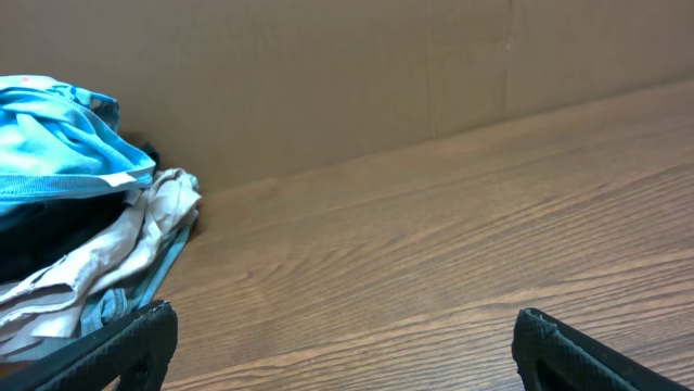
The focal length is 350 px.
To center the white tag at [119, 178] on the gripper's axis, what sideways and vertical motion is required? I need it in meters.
It's 0.236m to the left and 0.070m down in the gripper's frame.
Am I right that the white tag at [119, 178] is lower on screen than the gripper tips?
No.
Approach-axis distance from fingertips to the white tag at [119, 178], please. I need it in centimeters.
Still 26.2cm.
